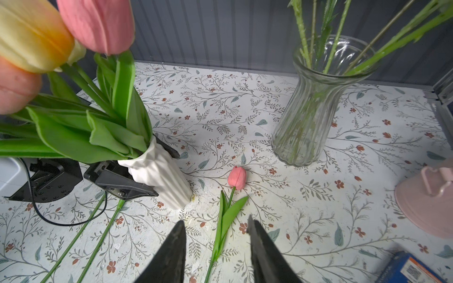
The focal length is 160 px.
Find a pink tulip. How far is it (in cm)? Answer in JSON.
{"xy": [237, 177], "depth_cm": 31.8}
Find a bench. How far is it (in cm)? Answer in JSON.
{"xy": [318, 208], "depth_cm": 29.7}
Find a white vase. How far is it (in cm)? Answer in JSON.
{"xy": [166, 181], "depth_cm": 25.7}
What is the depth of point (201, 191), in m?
0.345
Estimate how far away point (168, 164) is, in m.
0.251
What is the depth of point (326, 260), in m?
0.256
